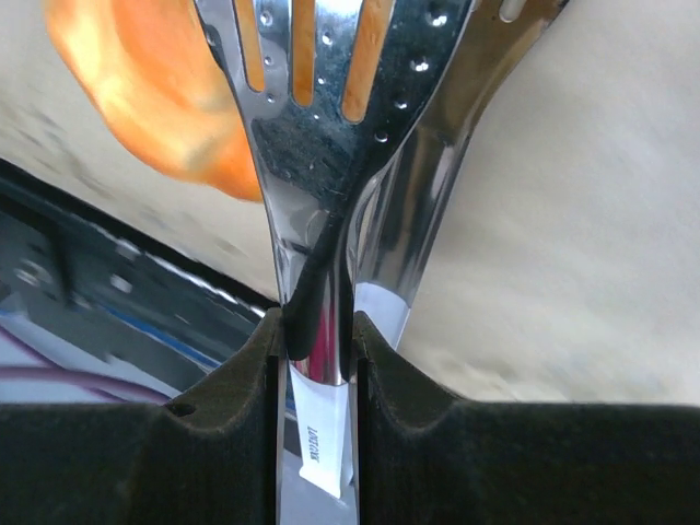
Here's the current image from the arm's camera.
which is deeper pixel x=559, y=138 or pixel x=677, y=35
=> Pixel x=559, y=138
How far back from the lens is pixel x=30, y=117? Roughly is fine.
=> 7 inches
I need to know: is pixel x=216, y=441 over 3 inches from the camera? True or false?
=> False
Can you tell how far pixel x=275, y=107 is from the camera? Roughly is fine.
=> 4 inches
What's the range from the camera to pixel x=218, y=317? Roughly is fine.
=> 9 inches
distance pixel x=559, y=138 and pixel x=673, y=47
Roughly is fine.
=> 1 inch
